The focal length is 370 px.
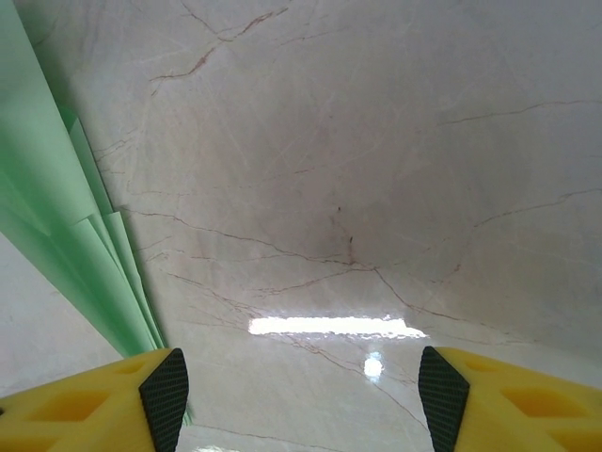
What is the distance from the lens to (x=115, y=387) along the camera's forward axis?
0.229 ft

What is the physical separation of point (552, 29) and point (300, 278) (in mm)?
96

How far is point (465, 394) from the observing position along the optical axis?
0.069m

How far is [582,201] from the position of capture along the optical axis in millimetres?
91

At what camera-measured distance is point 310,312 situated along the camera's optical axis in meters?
0.127

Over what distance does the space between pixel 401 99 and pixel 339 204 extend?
3.5 centimetres

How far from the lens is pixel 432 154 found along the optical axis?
0.102 metres

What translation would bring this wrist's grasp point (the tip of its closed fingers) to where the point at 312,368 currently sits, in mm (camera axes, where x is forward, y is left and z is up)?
(39, -4, -15)

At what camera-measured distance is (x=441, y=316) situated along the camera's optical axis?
0.361 feet

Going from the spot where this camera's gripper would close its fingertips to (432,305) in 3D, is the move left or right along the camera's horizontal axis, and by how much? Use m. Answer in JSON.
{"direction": "right", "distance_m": 0.039}

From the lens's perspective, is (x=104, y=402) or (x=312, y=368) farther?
(x=312, y=368)

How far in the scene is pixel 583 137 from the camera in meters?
0.088

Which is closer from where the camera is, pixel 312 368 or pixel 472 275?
pixel 472 275

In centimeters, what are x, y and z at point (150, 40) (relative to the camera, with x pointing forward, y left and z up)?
(13.1, 5.2, 6.6)

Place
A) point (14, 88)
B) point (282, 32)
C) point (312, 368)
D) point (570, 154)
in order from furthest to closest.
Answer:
point (14, 88) > point (312, 368) > point (282, 32) > point (570, 154)

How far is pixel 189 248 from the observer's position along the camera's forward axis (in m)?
0.143

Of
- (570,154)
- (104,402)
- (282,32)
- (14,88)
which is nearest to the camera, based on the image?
(104,402)

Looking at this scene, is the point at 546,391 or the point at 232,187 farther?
the point at 232,187

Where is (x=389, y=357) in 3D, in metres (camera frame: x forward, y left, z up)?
(0.119, -0.030, -0.042)

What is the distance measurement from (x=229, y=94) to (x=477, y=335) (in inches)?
4.25

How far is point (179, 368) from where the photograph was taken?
0.089m

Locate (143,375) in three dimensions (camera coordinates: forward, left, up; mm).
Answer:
(74, 31, -30)

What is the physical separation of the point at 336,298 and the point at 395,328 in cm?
2.1

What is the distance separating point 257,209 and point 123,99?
6.9cm

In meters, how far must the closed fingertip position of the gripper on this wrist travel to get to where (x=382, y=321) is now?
0.036

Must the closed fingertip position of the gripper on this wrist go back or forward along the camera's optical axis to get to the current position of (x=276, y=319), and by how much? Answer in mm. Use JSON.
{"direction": "forward", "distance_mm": 41}

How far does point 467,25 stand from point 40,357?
0.242 meters
